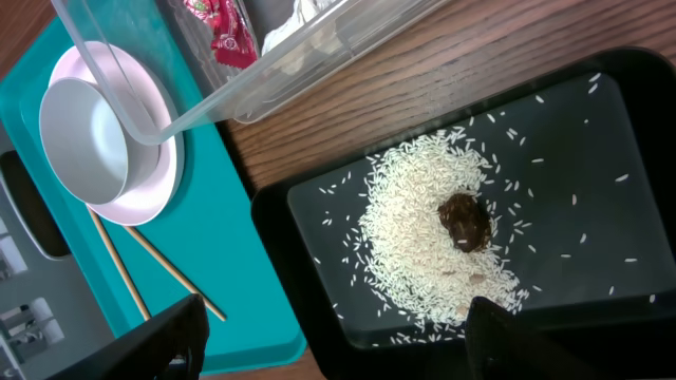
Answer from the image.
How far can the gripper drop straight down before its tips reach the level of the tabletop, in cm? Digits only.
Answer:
18.0
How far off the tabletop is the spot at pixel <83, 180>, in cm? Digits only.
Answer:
3.6
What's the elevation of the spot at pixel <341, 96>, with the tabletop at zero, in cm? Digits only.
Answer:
0.0
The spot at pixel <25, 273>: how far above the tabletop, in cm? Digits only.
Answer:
5.8
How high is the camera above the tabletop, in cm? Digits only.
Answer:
25.6
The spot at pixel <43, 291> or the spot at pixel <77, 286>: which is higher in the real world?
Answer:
spot at pixel <43, 291>
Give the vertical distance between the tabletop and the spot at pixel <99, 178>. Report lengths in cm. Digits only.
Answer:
2.5
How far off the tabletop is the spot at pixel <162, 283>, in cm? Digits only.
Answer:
0.0
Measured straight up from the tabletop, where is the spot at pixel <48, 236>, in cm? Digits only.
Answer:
2.1
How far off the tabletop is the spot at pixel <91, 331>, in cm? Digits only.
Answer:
2.5
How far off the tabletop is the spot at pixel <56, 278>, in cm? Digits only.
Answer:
3.3
